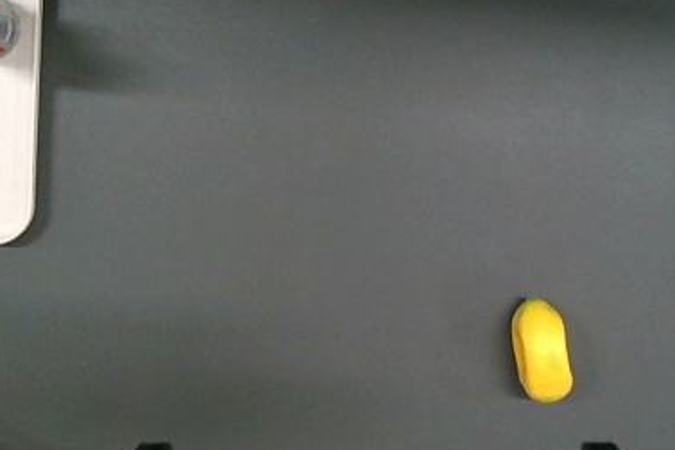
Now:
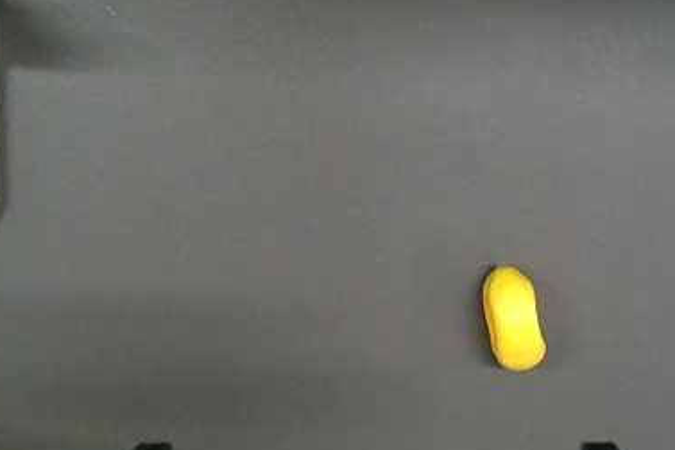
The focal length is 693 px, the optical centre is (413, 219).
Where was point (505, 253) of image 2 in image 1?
[535, 286]
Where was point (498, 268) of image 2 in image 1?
[528, 300]
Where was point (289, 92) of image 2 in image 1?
[329, 121]
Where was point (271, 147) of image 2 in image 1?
[310, 175]
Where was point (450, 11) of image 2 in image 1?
[489, 49]
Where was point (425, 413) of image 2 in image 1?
[450, 441]
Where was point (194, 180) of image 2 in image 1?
[233, 204]
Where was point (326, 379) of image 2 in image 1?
[354, 404]
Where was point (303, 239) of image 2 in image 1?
[337, 265]
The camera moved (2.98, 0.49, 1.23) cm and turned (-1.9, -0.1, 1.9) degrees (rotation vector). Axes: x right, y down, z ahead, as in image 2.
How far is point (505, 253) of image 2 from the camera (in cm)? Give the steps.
Match in image 1: (535, 286)
Lens distortion: small
Without the rotation = (535, 286) rotated by (1.9, 0.1, -1.9) degrees = (538, 259)
Shift in x = 538 − 505 = 33 px
Pixels from centre = 538 − 413 = 125 px
Depth = (focal length × move right − pixels from centre × move ahead) ÷ shift = (693 × 2.98 − 125 × 1.23) ÷ 33 = (2065.14 − 153.75) ÷ 33 = 1911.39 ÷ 33 = 57.9 cm
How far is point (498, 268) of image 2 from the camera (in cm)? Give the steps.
Match in image 1: (528, 300)
Lens distortion: small
Without the rotation = (528, 300) rotated by (1.9, 0.1, -1.9) degrees = (531, 273)
Shift in x = 531 − 498 = 33 px
Pixels from centre = 531 − 413 = 118 px
Depth = (focal length × move right − pixels from centre × move ahead) ÷ shift = (693 × 2.98 − 118 × 1.23) ÷ 33 = (2065.14 − 145.14) ÷ 33 = 1920 ÷ 33 = 58.2 cm
